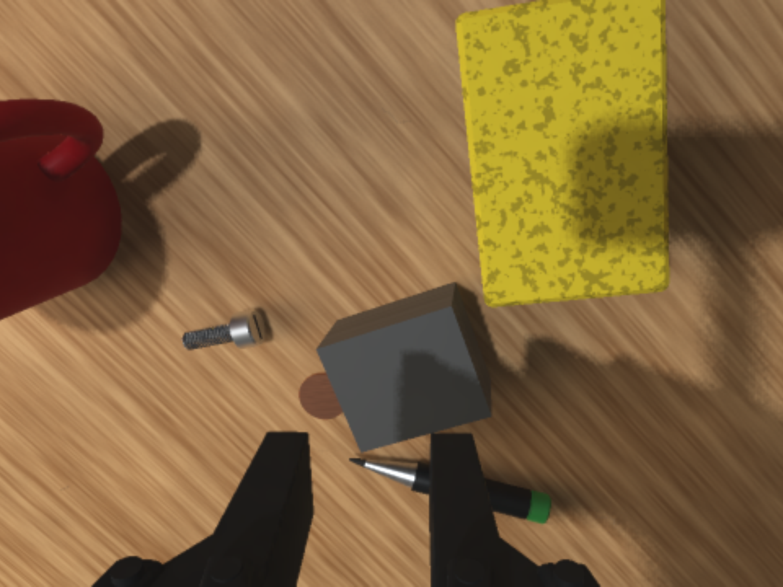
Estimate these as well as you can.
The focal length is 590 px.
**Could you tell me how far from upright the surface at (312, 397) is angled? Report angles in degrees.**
90

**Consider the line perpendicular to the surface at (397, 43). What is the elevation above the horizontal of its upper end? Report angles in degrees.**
90

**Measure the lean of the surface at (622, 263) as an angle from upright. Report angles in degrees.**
90

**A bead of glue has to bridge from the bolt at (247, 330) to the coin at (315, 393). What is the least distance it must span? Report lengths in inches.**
1

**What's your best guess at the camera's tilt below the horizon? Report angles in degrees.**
71

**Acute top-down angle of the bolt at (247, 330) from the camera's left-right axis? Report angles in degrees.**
14

